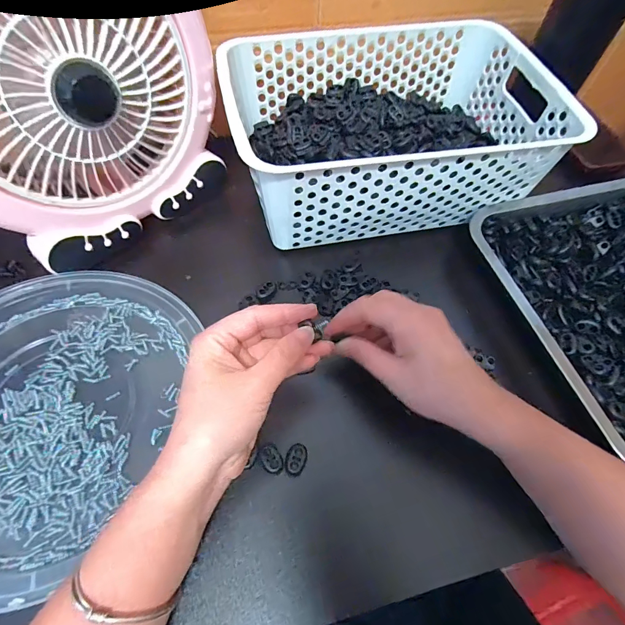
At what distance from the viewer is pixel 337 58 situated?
0.42 metres

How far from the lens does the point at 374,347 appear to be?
26.8 cm

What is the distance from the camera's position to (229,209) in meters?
0.40

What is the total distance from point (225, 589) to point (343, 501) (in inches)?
4.50

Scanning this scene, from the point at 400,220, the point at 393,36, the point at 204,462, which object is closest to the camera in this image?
the point at 204,462

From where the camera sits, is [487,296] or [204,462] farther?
[487,296]

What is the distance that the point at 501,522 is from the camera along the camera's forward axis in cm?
30.1

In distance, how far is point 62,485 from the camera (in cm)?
25.6

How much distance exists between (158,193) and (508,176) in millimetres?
344

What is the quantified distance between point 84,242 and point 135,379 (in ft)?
0.46

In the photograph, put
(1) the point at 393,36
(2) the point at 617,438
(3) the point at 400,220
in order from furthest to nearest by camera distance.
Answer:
(1) the point at 393,36
(3) the point at 400,220
(2) the point at 617,438

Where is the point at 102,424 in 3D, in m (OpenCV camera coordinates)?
(-0.160, 0.085, 0.278)

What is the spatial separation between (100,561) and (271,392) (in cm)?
12.0

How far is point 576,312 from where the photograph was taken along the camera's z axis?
339mm

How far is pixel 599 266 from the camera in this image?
36.5cm

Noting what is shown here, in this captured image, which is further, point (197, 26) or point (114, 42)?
point (197, 26)

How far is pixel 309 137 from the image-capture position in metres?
0.38

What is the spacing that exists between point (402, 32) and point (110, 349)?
459mm

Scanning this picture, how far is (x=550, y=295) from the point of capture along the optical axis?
13.46 inches

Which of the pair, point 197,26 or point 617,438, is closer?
point 617,438

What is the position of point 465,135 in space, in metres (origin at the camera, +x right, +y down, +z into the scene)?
(0.176, -0.203, 0.420)

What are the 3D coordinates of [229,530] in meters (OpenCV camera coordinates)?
(-0.063, 0.167, 0.281)

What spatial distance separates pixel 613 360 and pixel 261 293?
0.31 meters
